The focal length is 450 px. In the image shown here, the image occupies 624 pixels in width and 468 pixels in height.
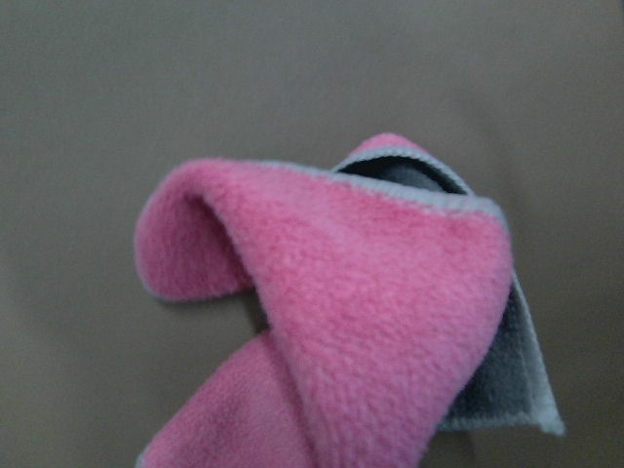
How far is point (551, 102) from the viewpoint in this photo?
16.6 cm

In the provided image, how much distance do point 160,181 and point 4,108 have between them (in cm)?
5.8

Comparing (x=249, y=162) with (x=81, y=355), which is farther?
(x=81, y=355)

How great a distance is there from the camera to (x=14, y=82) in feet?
0.509

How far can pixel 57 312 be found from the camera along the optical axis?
176 millimetres

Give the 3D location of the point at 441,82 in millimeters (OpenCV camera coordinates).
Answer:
(46, -54, 162)

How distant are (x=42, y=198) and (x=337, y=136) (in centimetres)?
11.1

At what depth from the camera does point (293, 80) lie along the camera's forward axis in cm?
15.9

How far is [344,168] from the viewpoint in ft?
0.522

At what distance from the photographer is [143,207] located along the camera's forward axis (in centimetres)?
16.7

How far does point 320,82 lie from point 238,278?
0.078m

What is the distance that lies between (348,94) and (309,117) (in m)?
0.016

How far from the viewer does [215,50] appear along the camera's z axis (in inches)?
6.13

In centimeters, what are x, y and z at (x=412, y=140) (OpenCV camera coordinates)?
(3.7, -3.4, 16.6)

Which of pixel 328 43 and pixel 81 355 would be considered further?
pixel 81 355

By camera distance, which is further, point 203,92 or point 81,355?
point 81,355

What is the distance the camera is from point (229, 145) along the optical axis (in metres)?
0.164

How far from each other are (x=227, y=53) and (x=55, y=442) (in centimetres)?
17.6

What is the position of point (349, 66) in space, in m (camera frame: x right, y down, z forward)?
(0.013, -0.059, 0.159)

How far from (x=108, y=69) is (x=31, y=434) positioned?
15.4 cm

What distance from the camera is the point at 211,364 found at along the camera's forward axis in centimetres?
18.4
